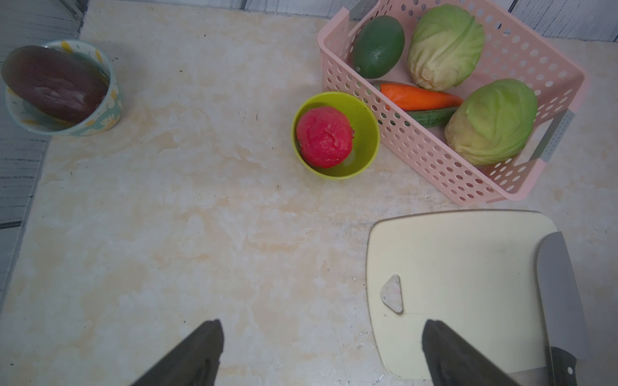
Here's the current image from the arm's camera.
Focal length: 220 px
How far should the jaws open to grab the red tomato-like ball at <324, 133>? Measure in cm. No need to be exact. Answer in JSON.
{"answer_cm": 6}
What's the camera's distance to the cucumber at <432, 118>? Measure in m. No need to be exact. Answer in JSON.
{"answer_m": 0.31}
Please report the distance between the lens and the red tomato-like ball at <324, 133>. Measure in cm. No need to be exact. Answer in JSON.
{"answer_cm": 25}
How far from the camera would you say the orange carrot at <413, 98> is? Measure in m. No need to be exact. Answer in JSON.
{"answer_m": 0.30}
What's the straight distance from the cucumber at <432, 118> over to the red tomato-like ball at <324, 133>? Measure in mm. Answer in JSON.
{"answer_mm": 172}
